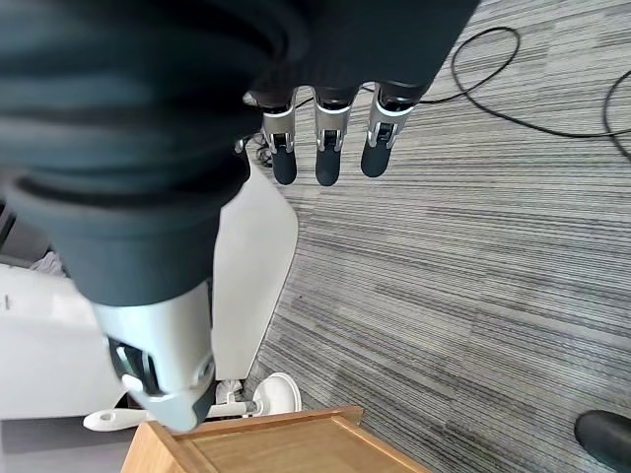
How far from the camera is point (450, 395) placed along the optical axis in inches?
20.23

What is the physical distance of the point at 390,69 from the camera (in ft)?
0.278

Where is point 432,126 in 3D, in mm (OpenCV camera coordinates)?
(296, -277, 696)

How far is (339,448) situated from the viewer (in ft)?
1.271

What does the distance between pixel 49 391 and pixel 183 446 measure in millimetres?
353

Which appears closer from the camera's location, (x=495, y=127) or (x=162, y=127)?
(x=162, y=127)

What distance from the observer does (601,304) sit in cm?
44.5

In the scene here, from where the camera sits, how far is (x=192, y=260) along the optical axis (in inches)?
2.76

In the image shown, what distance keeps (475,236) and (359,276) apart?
0.785 feet

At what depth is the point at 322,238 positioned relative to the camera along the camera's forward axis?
783mm

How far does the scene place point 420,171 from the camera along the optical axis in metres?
0.679

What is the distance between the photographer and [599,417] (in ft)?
1.330

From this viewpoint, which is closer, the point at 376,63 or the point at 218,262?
the point at 376,63

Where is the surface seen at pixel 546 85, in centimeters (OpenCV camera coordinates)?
(46.3, -30.9, 57.9)

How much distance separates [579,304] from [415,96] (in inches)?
20.59

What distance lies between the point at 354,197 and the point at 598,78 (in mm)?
483

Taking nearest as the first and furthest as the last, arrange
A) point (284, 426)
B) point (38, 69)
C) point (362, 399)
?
point (38, 69), point (284, 426), point (362, 399)

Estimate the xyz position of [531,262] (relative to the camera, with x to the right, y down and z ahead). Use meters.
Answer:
(0.380, 0.020, 0.509)

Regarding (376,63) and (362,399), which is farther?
(362,399)

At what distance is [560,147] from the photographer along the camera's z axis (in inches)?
21.09

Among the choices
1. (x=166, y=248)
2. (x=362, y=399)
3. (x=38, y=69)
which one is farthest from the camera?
(x=362, y=399)

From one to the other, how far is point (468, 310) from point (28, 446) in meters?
0.745

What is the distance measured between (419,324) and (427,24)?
57.7 centimetres
